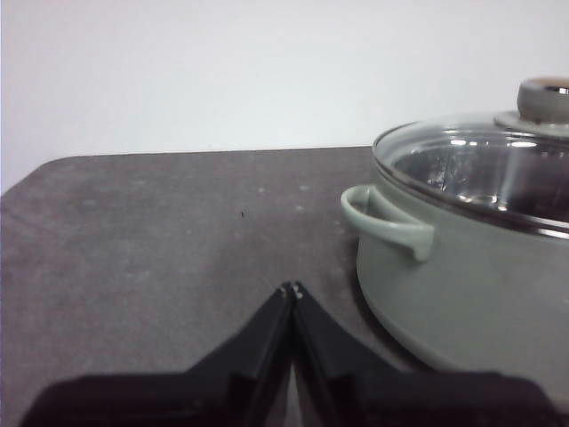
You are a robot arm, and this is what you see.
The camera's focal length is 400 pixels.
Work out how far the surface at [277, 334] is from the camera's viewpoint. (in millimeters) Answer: 98 millimeters
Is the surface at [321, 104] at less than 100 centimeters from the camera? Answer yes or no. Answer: yes
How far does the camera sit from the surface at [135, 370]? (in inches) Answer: 11.7 inches
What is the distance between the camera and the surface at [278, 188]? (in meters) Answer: 0.609 meters
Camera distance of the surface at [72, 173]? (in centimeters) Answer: 67.0 centimeters
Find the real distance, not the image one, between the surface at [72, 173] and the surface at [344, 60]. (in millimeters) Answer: 506 millimeters
